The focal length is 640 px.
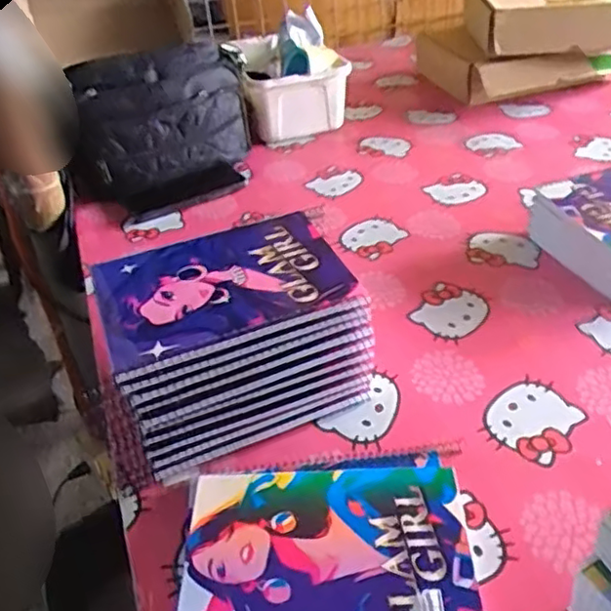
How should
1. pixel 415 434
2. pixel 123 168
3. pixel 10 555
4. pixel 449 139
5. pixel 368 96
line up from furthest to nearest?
1. pixel 10 555
2. pixel 368 96
3. pixel 449 139
4. pixel 123 168
5. pixel 415 434

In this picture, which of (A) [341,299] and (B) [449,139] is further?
(B) [449,139]

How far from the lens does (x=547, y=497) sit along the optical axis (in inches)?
18.94

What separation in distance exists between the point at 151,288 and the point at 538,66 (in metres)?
0.821

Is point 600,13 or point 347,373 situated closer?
point 347,373

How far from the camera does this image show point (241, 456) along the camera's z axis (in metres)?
0.525

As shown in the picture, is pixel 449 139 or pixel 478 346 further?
pixel 449 139

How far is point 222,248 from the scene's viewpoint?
0.561 meters

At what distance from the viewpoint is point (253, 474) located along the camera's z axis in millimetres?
502

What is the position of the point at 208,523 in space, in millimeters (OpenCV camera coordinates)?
(-71, 160, 469)

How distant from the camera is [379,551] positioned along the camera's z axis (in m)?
0.442

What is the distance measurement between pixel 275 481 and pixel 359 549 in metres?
0.085

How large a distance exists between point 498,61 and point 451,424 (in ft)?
2.370

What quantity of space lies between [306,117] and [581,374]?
23.76 inches

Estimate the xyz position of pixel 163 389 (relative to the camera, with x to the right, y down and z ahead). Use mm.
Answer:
(-104, 62, 469)

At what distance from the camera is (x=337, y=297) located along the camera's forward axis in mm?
491

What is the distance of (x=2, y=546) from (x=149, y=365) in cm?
122.5

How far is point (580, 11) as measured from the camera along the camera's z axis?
3.327ft

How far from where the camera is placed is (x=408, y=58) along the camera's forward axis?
1.303 meters

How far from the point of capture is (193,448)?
516 mm

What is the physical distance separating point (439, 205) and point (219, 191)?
29.5 centimetres

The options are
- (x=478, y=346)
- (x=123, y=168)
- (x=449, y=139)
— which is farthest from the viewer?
(x=449, y=139)

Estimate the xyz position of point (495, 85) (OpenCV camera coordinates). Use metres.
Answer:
(0.311, -0.360, 1.045)
